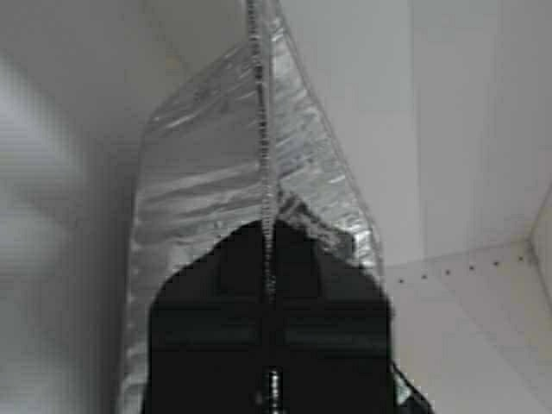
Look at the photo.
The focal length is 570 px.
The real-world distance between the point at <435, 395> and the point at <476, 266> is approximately 18.0 cm.
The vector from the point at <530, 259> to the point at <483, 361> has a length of 15.2 cm.
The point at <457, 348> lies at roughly 71.3 cm from the camera.
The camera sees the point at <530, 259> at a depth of 74.6 cm.
